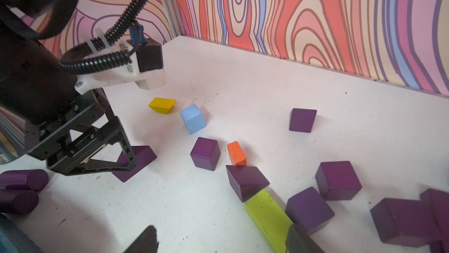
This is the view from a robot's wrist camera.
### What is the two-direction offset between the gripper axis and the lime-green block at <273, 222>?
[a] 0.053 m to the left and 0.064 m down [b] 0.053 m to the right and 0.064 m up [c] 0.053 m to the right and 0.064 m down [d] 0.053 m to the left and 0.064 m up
[c] 0.053 m to the right and 0.064 m down

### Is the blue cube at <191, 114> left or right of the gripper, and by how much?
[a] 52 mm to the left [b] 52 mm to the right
[a] 52 mm to the left

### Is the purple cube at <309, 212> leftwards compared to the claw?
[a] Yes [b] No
[b] No

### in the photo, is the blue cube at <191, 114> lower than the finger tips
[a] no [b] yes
[a] no

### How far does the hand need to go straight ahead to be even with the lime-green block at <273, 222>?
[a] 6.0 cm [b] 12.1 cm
[a] 6.0 cm

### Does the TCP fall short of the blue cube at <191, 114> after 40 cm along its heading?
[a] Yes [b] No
[b] No

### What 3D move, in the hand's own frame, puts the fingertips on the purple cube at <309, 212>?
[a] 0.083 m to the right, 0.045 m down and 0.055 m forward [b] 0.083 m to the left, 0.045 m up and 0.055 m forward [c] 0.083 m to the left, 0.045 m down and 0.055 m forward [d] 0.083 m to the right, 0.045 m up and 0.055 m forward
[a] 0.083 m to the right, 0.045 m down and 0.055 m forward

